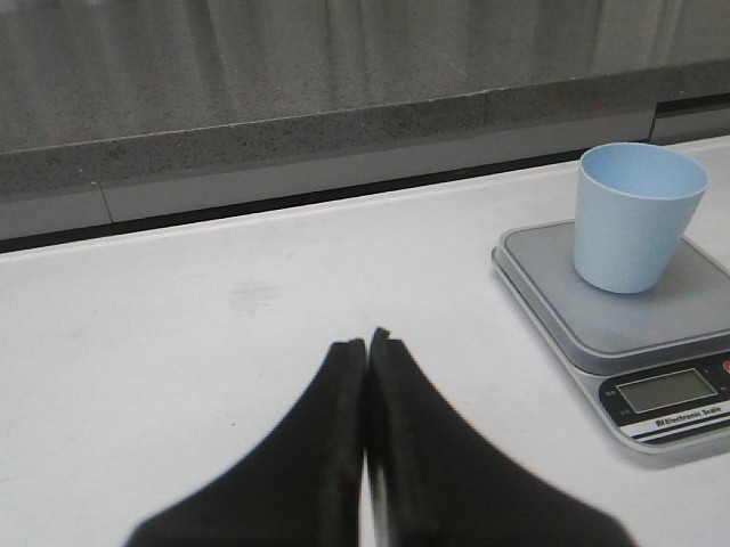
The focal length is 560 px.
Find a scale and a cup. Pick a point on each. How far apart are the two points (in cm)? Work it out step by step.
Scale: pixel (673, 388), depth: about 34.2 cm
Cup: pixel (630, 215), depth: about 34.6 cm
Gap across the image: about 10.7 cm
Depth gap = 34.6 - 34.2 = 0.4 cm
Straight-line distance = sqrt(gap across the image^2 + depth gap^2) = sqrt(10.7^2 + 0.4^2) = 10.7 cm
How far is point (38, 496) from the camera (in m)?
0.318
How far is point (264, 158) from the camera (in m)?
0.534
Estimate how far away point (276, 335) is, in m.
0.419
